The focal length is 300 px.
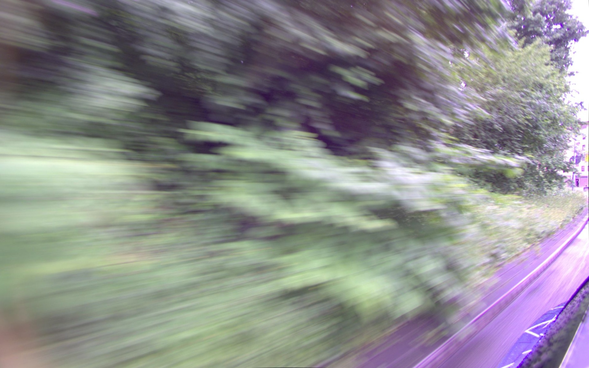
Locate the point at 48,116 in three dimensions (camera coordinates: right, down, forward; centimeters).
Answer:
(-255, -65, 322)

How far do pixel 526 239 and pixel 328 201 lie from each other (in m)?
5.92

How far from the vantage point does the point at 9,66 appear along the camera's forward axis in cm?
356

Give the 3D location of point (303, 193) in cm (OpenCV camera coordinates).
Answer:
(12, 12, 283)

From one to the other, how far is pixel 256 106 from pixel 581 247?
26.2ft

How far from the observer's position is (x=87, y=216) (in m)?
3.27

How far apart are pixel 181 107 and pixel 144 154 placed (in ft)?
3.39

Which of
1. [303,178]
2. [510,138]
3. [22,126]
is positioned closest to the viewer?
[303,178]

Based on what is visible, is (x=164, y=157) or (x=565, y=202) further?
(x=565, y=202)

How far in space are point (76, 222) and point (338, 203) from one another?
2.79 m

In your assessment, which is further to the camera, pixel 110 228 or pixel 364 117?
pixel 364 117

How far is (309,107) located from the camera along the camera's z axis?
13.7 ft

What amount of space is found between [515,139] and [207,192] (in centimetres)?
1402

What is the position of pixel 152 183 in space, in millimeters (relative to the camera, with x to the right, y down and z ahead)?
(-1834, 39, 4039)

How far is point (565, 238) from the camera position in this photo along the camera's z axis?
777cm

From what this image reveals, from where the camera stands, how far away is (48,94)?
3.66 metres

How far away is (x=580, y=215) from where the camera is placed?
39.7 feet

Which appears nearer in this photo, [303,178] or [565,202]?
[303,178]

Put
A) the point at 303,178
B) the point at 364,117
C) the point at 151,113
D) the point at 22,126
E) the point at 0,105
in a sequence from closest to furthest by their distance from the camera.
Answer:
the point at 303,178 < the point at 22,126 < the point at 0,105 < the point at 151,113 < the point at 364,117

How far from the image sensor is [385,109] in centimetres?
460

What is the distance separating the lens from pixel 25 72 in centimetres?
362

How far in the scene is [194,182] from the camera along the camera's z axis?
415 cm

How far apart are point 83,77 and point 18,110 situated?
90cm
